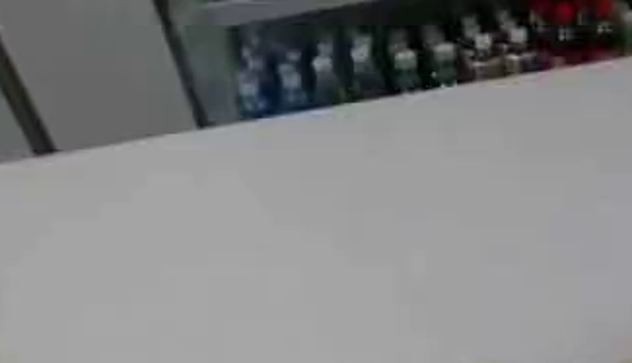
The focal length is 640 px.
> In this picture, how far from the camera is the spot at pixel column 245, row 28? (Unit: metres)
Around 1.434 metres
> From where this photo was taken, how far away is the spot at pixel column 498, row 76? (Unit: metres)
Around 1.180 metres
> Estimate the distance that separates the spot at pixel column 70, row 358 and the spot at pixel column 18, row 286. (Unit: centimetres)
Around 8.7 centimetres
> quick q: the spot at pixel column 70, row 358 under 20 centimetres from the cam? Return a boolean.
False
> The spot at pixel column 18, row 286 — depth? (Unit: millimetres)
Around 381 millimetres
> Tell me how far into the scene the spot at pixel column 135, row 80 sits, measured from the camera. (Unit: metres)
Around 1.878 metres
